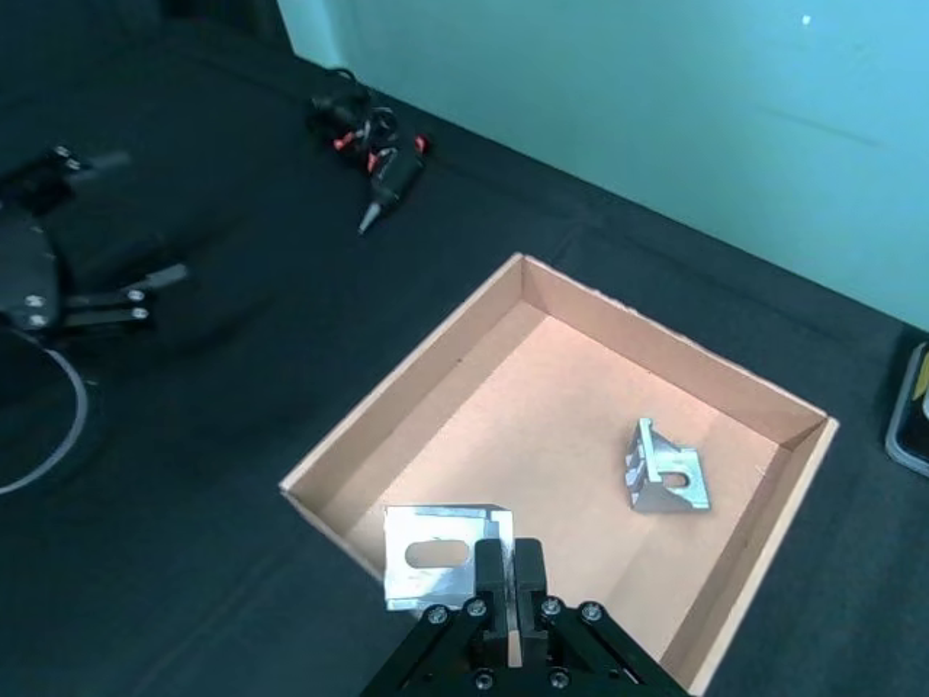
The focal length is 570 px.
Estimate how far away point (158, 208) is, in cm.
46.4
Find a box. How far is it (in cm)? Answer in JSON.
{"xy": [514, 410], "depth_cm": 34.2}
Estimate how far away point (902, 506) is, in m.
0.301
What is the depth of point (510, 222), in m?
0.440
